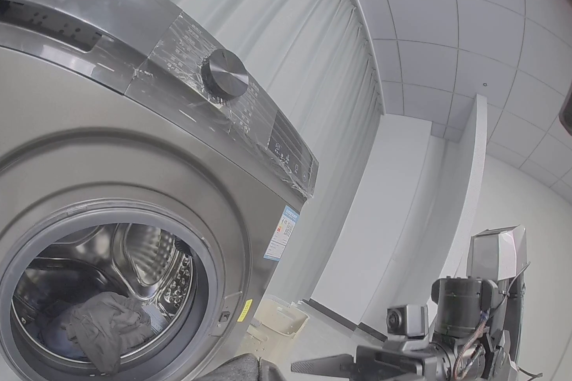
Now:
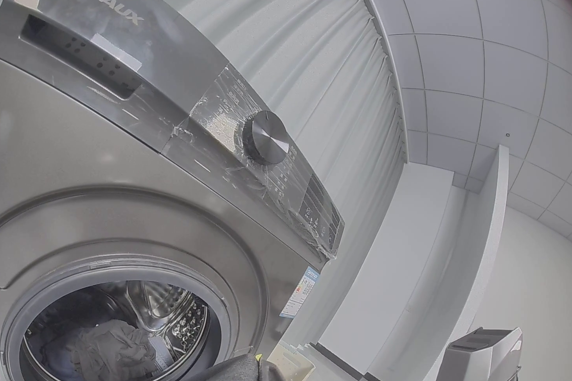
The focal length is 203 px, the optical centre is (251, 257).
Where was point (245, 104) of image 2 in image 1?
[201, 45]
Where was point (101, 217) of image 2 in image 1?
[74, 164]
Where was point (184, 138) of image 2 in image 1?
[144, 79]
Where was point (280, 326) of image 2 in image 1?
[265, 263]
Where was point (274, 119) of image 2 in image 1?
[232, 57]
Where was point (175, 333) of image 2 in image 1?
[167, 298]
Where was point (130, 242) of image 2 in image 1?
[103, 185]
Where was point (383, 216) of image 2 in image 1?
[362, 168]
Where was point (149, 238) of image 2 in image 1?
[122, 179]
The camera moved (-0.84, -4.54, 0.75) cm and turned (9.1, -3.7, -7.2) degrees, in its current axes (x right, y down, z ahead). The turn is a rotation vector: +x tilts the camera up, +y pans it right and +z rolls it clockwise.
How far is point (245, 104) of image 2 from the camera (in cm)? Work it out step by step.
Same point in image 1: (201, 45)
Lens distortion: too large to triangulate
Depth ≈ 18.2 cm
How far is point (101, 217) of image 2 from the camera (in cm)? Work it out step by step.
Same point in image 1: (74, 164)
Lens distortion: too large to triangulate
Depth ≈ 15.4 cm
